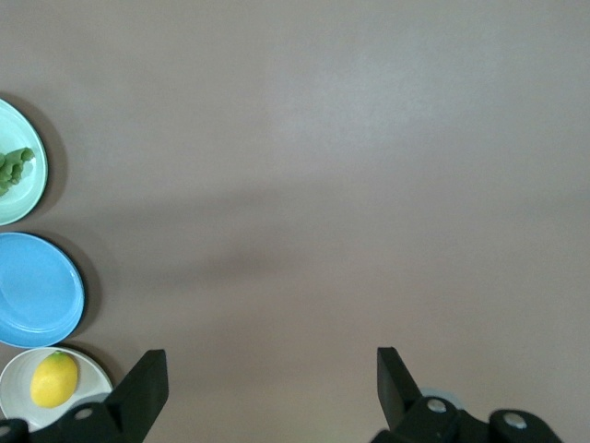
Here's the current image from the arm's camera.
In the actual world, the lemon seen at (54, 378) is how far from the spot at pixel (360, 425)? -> 519 millimetres.
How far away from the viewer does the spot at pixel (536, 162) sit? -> 524 millimetres.
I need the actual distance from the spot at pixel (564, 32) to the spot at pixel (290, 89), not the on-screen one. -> 384 millimetres.
